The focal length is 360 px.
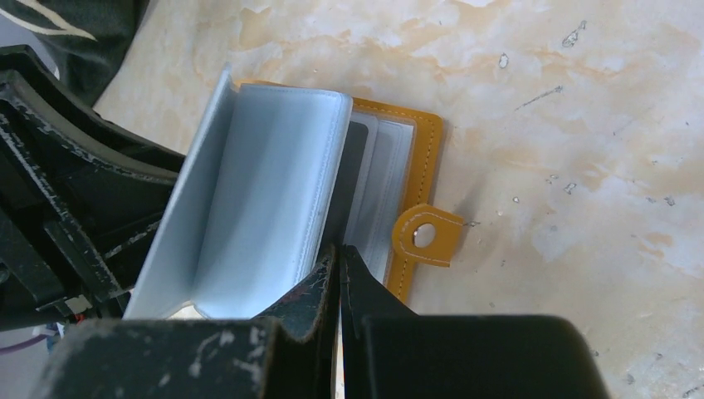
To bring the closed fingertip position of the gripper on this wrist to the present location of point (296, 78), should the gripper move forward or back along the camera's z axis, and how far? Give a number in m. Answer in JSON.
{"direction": "forward", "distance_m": 0.063}

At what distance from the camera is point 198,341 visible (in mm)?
32

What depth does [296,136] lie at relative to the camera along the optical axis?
13.7cm

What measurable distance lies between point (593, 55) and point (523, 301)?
9.5 centimetres

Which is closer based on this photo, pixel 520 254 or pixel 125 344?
pixel 125 344

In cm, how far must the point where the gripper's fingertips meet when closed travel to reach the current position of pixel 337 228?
1.1

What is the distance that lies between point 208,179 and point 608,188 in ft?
0.504

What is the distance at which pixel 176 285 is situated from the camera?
0.145m

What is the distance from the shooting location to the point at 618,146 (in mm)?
124

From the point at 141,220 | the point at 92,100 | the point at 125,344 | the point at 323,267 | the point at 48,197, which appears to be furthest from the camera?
the point at 92,100

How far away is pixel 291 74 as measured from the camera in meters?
0.214

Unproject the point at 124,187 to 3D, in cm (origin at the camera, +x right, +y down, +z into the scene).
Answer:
(-10.1, -0.6, 15.8)

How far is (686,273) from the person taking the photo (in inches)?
4.44

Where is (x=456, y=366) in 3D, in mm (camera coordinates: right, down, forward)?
(9, 14, 31)

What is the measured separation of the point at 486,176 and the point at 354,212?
5.7 cm

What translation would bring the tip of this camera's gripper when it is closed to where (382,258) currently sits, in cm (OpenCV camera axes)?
(1.7, 0.4, 0.9)

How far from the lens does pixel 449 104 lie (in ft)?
0.523

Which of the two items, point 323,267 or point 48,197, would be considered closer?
point 323,267

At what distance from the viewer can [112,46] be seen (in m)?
0.326

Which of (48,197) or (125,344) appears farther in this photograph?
(48,197)

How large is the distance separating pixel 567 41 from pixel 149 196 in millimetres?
188

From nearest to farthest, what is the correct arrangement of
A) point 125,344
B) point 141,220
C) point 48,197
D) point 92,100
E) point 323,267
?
point 125,344 < point 323,267 < point 48,197 < point 141,220 < point 92,100

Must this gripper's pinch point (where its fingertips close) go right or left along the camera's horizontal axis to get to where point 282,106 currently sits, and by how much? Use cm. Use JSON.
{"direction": "left", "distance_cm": 2.3}

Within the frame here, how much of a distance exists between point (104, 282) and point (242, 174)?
0.258ft

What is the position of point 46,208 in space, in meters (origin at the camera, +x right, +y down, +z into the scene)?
(-0.120, 0.003, 0.139)

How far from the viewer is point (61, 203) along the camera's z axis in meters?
0.136
